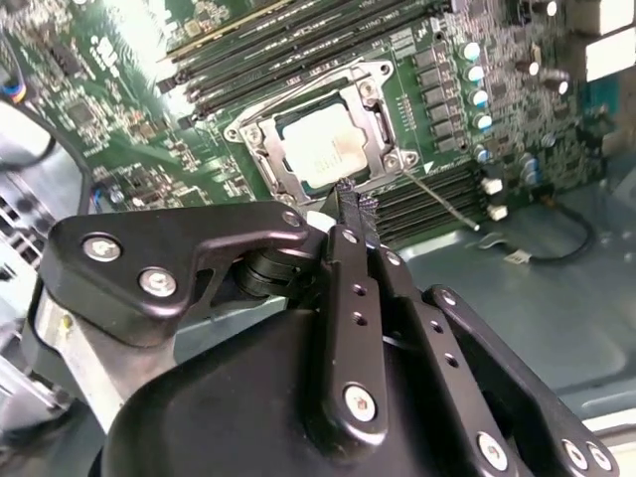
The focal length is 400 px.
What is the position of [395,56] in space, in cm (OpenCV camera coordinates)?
(4.2, -9.7, 21.2)

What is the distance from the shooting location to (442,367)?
79 millimetres

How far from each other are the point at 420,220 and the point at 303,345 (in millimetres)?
202

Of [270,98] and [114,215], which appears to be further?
[270,98]

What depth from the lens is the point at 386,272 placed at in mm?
114

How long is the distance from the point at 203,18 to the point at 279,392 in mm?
199

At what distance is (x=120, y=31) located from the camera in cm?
20.2

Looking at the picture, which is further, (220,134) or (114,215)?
(220,134)

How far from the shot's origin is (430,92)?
21.7cm

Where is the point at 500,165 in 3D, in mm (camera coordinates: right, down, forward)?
(115, -44, 246)

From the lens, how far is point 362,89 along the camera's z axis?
21.4 cm

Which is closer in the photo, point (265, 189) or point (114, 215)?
point (114, 215)

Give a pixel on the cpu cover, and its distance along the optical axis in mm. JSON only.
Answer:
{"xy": [260, 160], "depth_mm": 236}

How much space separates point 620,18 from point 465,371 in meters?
0.195

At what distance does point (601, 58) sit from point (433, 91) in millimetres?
79

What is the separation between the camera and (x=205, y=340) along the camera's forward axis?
285mm

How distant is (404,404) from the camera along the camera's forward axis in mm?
75

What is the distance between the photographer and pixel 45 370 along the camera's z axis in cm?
8.1
